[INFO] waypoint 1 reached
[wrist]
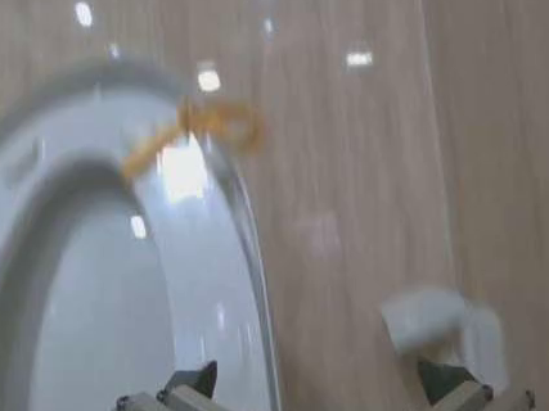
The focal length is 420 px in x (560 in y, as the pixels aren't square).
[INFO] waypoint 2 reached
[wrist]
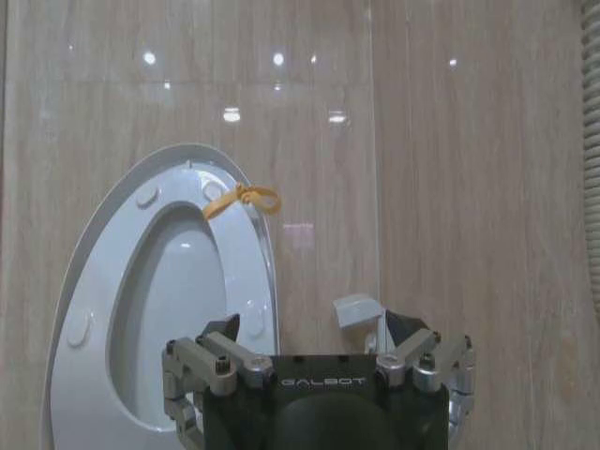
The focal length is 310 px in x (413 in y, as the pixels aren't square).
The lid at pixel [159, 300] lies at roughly 590 mm from the camera.
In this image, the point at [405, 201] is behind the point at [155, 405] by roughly 187 mm.
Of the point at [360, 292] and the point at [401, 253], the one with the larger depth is the point at [360, 292].
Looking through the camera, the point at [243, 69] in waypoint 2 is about 943 mm away.
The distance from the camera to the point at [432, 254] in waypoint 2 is 594 mm.
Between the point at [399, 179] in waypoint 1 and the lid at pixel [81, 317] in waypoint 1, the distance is 537 mm.
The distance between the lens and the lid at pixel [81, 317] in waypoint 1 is 446 mm.
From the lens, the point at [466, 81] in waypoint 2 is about 484 mm away.
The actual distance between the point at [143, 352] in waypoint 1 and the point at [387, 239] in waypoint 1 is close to 459 mm.
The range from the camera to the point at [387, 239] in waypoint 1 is 730 mm.
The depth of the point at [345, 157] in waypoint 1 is 752 mm.
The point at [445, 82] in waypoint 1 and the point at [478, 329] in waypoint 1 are 315 mm apart.
